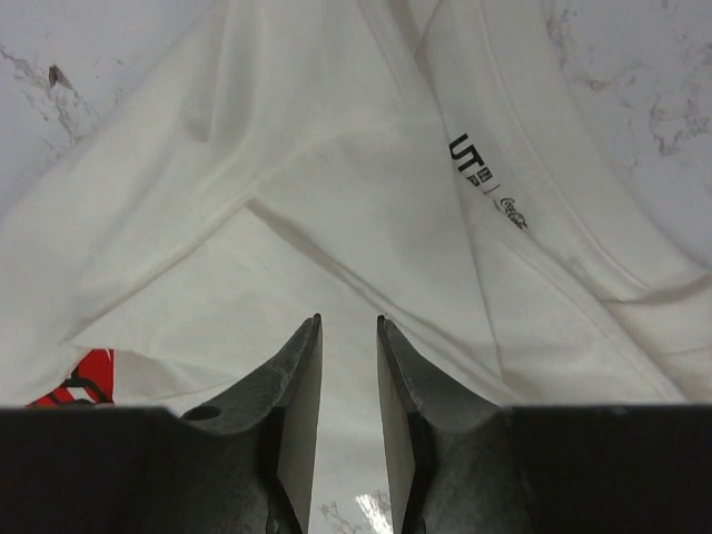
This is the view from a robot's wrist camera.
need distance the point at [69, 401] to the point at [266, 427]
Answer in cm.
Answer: Around 32.8 cm
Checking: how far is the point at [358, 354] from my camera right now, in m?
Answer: Around 0.224 m
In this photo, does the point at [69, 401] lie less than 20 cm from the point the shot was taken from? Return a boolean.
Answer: False
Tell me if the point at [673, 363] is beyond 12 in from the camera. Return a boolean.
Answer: False
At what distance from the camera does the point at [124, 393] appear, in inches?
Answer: Around 11.5 in
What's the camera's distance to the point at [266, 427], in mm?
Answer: Around 62 mm
